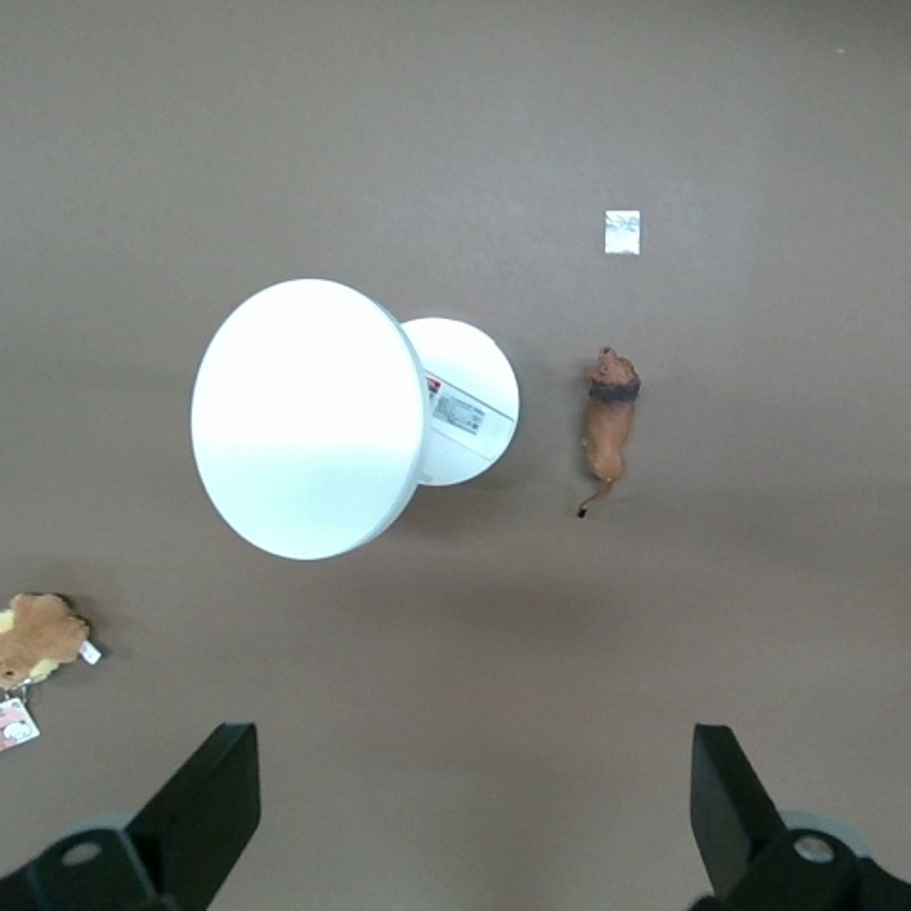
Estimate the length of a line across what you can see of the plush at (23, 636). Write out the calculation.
Actual size ≈ 5.8 cm
Edge pixels: (5, 609), (49, 674)
Size in pixels = √((49 - 5)² + (674 - 609)²) = 78 px
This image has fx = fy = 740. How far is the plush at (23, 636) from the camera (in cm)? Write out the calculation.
Depth = focal length × actual size / size in pixels = 740 × 5.8 / 78 = 55.0 cm
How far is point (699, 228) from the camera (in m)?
0.527
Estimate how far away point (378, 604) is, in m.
0.571
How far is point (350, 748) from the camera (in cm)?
59.1
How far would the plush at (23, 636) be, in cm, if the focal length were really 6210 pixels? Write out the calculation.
Depth = focal length × actual size / size in pixels = 6210 × 5.8 / 78 = 461.8 cm
